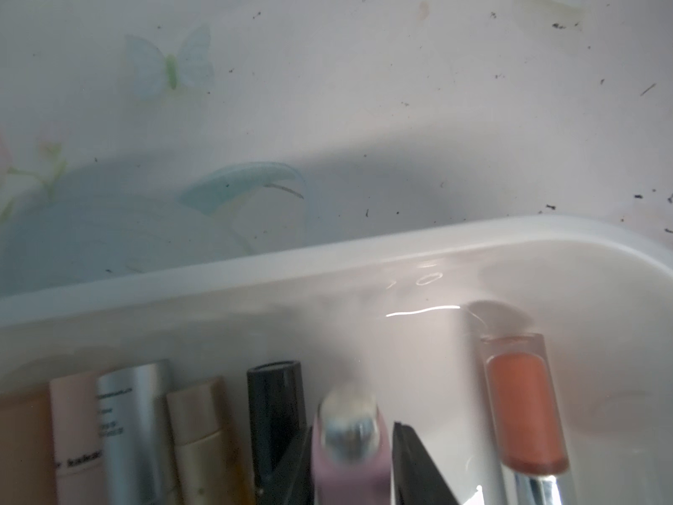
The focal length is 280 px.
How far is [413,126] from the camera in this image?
134 millimetres

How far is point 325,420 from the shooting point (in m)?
0.084

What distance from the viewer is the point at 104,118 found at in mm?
141

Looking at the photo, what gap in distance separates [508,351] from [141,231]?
163 mm

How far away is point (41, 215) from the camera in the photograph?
13.5 centimetres

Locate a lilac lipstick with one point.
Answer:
(348, 440)

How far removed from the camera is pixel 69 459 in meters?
0.100

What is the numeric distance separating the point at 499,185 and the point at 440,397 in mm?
92

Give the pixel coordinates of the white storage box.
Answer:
(353, 257)

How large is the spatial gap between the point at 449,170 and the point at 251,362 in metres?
0.118

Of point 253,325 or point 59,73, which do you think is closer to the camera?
point 253,325

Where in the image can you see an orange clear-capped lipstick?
(525,415)

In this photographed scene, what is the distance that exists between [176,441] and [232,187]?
0.317 ft

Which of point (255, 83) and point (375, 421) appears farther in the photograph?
point (255, 83)

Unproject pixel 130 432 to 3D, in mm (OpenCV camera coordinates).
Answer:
(-71, 58, 99)

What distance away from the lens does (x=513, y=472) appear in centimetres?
9.6

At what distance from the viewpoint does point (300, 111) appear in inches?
5.42

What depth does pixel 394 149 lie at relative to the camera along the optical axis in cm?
13.2

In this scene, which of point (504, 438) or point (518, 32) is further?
point (518, 32)

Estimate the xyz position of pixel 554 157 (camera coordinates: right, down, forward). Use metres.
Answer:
(0.102, -0.041, 0.128)
